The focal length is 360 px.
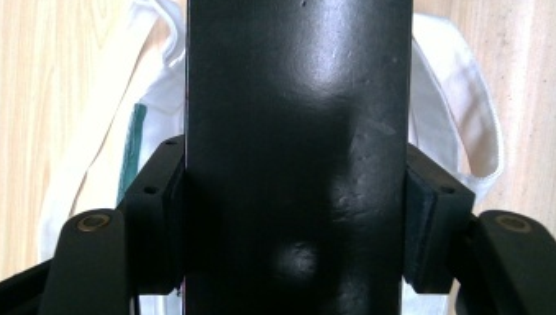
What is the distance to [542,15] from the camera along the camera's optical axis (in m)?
0.232

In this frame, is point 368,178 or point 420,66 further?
point 420,66

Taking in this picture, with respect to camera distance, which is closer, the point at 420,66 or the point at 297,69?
the point at 297,69

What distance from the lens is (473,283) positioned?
69 millimetres

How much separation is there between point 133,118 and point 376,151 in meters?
0.148

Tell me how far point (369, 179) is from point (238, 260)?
35 mm

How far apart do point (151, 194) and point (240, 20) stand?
0.042m

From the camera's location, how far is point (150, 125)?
0.636 feet

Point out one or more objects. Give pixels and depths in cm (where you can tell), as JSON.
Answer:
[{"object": "cylinder", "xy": [299, 128], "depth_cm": 8.1}, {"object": "bag", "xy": [445, 87]}]

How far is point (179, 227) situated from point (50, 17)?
331 mm

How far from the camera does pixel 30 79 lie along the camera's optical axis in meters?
0.322

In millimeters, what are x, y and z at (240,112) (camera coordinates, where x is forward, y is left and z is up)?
(80, 9, 10)

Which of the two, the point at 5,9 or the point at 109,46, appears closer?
the point at 109,46

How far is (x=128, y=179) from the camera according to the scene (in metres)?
0.190

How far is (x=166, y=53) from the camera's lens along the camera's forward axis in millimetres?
181

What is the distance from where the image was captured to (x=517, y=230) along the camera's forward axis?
69mm

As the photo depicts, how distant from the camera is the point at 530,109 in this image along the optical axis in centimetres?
23.6

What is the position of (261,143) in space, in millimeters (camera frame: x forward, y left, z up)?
(81, 4, 3)
